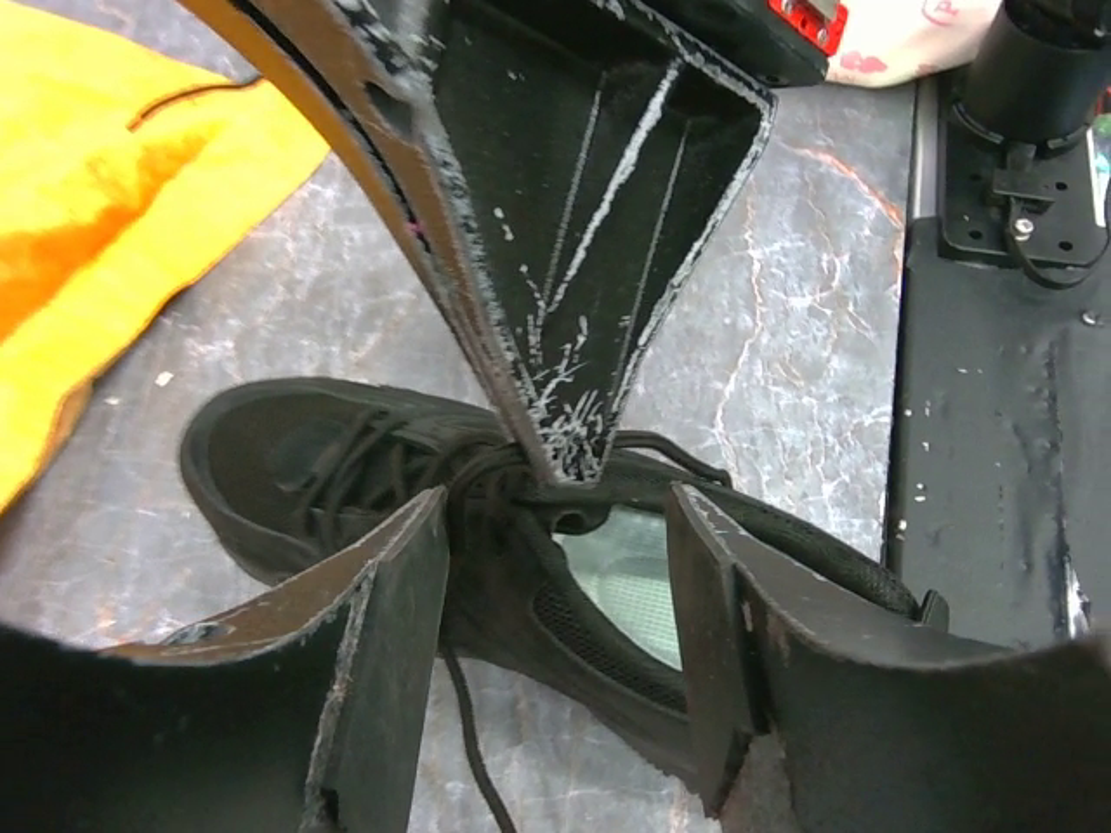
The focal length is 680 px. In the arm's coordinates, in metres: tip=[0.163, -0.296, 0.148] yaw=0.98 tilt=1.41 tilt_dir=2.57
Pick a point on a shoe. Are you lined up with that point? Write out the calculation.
Shoe: at (295, 464)
Going straight down, the gripper lands at: (558, 503)
Offset right in the picture ≈ -0.097 m
Offset up in the picture ≈ 0.044 m
Picture right, in the arm's axes = (cos(yaw), sin(yaw)) = (cos(0.98), sin(0.98)) = (0.557, 0.830)
Picture up, in the arm's axes = (-sin(yaw), cos(yaw)) = (-0.830, 0.557)
Move = offset right × picture right + offset up × picture up = -0.097 × (0.557, 0.830) + 0.044 × (-0.830, 0.557) = (-0.091, -0.056) m
Target = tip + move = (0.163, -0.296) + (-0.091, -0.056) = (0.072, -0.352) m
Distance to move = √((-0.091)² + (-0.056)²) = 0.107 m
Lined up (within 0.02 m)? 0.107 ≥ 0.02, so no
